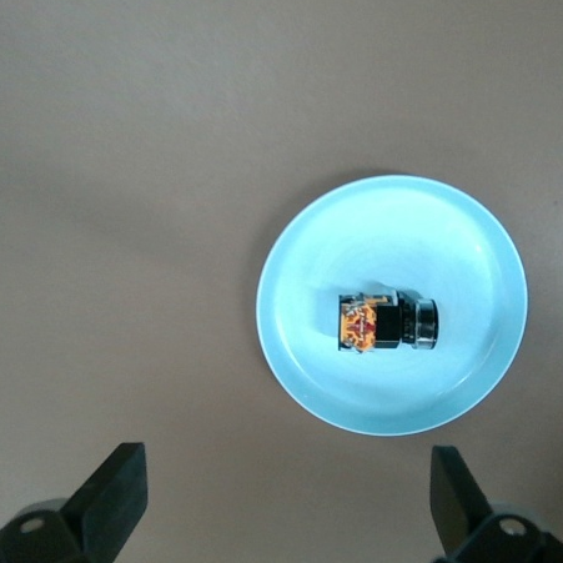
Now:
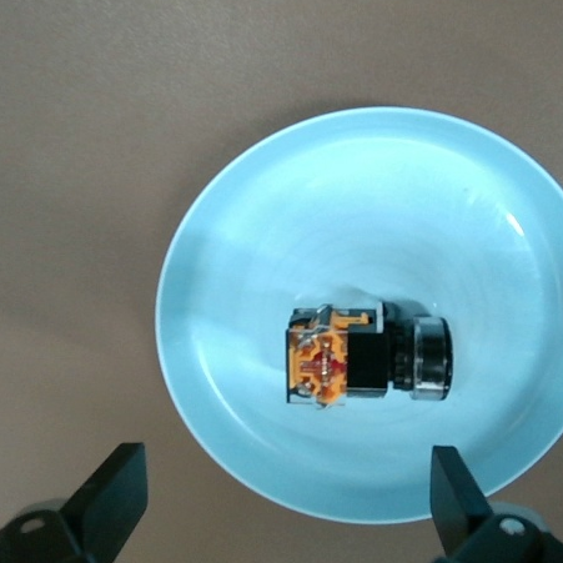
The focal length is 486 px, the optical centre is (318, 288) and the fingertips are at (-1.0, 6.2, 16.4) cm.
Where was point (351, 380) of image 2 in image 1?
[377, 335]
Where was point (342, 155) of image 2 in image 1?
[372, 202]
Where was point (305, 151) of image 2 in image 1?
[350, 199]
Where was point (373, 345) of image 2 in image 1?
[392, 313]
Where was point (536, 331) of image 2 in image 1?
[488, 310]
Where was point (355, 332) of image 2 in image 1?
[381, 305]
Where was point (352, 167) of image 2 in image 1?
[378, 209]
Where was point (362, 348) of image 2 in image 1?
[385, 316]
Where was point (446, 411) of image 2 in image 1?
[434, 361]
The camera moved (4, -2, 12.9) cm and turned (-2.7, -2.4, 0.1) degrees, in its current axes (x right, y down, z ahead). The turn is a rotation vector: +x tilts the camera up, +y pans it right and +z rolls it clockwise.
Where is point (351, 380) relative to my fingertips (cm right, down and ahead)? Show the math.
Match in image 1: (377, 335)
Lens distortion: small
Corrected for the turn = (377, 335) rotated by (2.7, 2.4, -0.1) degrees = (398, 312)
Shift in y = 312 - 380 = -68 px
Pixels from centre = 312 - 288 = 24 px
Depth = (focal length * move down - pixels from centre * move ahead) / shift = (486 * (-2) - 24 * 12.9) / (-68) = (-972 - 309.6) / (-68) = -1281.6 / (-68) = 18.8 cm
Right of the camera = (x - centre x) * depth / focal length = (351 - 318) * 18.8 / 486 = 1.3 cm
Down from the camera = (y - centre y) * depth / focal length = (380 - 288) * 18.8 / 486 = 3.6 cm
From the fingertips = (right, down, depth) - fingertips = (1.3, 3.6, 18.8) - (-1.0, 6.2, 16.4) = (2.3, -2.6, 2.4) cm
Between the fingers? no
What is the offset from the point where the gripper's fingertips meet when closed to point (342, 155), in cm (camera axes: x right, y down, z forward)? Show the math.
Match in image 1: (372, 202)
Lens distortion: small
Corrected for the turn = (372, 202) rotated by (2.7, 2.4, -0.1) degrees = (393, 177)
Shift in x = 393 - 342 = 51 px
Pixels from centre = 393 - 318 = 75 px
Depth = (focal length * move right - pixels from centre * move ahead) / shift = (486 * 4 - 75 * 12.9) / 51 = (1944 - 967.5) / 51 = 976.5 / 51 = 19.1 cm
Right of the camera = (x - centre x) * depth / focal length = (342 - 318) * 19.1 / 486 = 0.9 cm
Down from the camera = (y - centre y) * depth / focal length = (155 - 288) * 19.1 / 486 = -5.2 cm
From the fingertips = (right, down, depth) - fingertips = (0.9, -5.2, 19.1) - (-1.0, 6.2, 16.4) = (1.9, -11.4, 2.7) cm
Between the fingers? no
